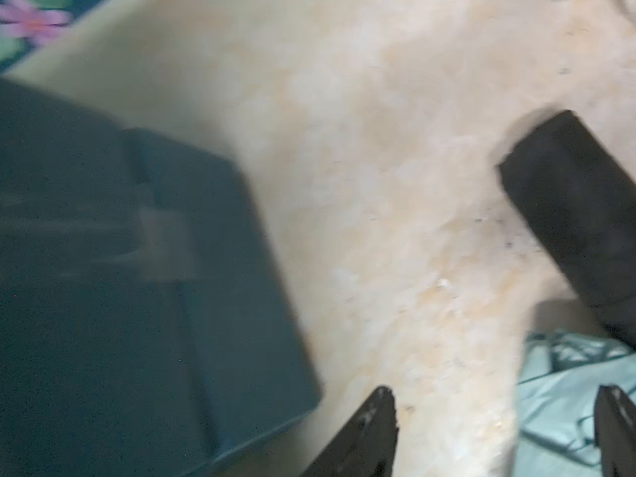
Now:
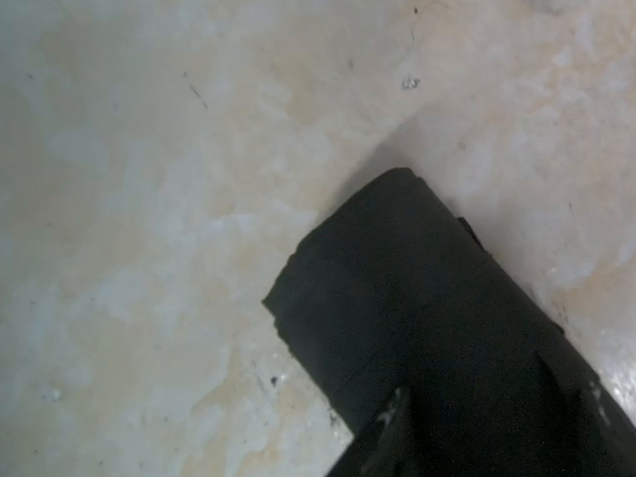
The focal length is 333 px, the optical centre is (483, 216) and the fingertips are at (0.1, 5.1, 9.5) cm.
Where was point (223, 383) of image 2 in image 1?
[453, 218]
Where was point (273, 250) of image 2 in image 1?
[484, 154]
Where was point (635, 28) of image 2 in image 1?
out of view
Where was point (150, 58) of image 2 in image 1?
[431, 58]
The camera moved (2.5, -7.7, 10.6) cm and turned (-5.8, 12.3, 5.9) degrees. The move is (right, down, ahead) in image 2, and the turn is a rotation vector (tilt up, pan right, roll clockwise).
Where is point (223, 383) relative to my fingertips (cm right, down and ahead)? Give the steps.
Match in image 1: (453, 218)
Lens distortion: small
Without the rotation = (453, 218) rotated by (5.8, -12.3, -5.9) degrees = (377, 191)
Disparity in y = 191 - 383 = -192 px
Pixels from centre = 191 - 216 = -25 px
Depth = (focal length * move down - pixels from centre * move ahead) / disparity = (333 * (-7.7) - (-25) * 10.6) / (-192) = (-2564.1 - (-265)) / (-192) = -2299.1 / (-192) = 12.0 cm
Right of the camera ~ -9.4 cm
Down from the camera ~ 5.6 cm
From the fingertips = (right, down, depth) - fingertips = (-9.4, 5.6, 12.0) - (0.1, 5.1, 9.5) = (-9.5, 0.5, 2.5) cm
Would closing now pinch that exact spot? no
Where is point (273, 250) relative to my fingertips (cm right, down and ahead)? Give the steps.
Match in image 1: (484, 154)
Lens distortion: small, but non-square pixels can throw off triangulation
Depth ~ 13.1 cm
Right of the camera = (x - centre x) * depth / focal length = (273 - 483) * 13.1 / 333 = -8.3 cm
Down from the camera = (y - centre y) * depth / focal length = (250 - 216) * 13.1 / 333 = 1.3 cm
From the fingertips = (right, down, depth) - fingertips = (-8.3, 1.3, 13.1) - (0.1, 5.1, 9.5) = (-8.4, -3.8, 3.6) cm
Would closing now pinch that exact spot? no
